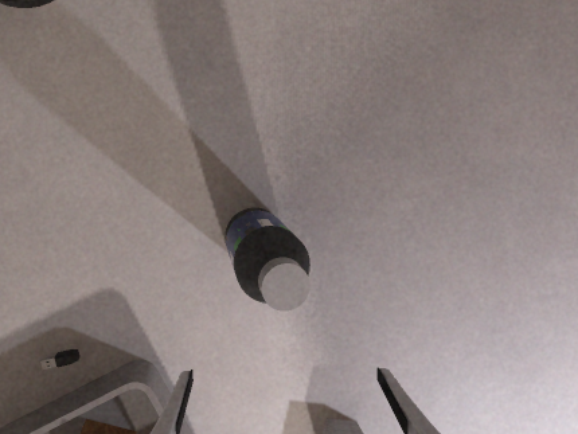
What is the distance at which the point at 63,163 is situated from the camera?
1.113 feet

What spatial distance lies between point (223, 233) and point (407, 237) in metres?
0.18

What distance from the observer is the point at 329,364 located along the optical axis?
16.94 inches

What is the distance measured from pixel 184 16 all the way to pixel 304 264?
0.22 m

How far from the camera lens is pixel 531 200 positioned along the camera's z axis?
17.59 inches

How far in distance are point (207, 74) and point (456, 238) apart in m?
0.28

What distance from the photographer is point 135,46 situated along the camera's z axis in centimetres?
33.4

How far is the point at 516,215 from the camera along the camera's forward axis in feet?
1.46

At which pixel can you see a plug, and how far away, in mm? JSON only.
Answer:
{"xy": [61, 359], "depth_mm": 360}

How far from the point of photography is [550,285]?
47.1 cm

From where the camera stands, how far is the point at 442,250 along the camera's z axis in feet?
1.43

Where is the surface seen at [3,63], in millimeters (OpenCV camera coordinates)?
(-223, -119, 315)

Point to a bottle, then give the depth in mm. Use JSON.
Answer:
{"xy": [268, 259], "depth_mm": 277}

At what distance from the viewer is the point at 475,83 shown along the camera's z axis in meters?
0.41

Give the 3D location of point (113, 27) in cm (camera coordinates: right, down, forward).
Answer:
(-14.1, -15.2, 32.8)
